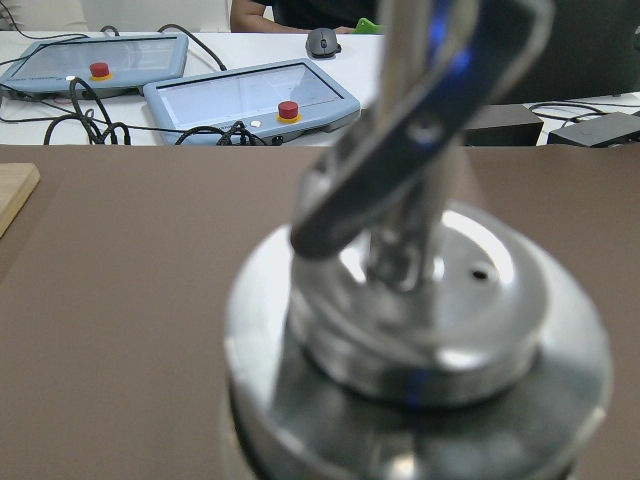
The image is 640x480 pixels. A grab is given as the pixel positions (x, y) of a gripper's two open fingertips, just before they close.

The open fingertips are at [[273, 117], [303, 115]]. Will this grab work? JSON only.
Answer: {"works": true}

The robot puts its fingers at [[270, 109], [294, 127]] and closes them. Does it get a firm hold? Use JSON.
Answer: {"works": true}

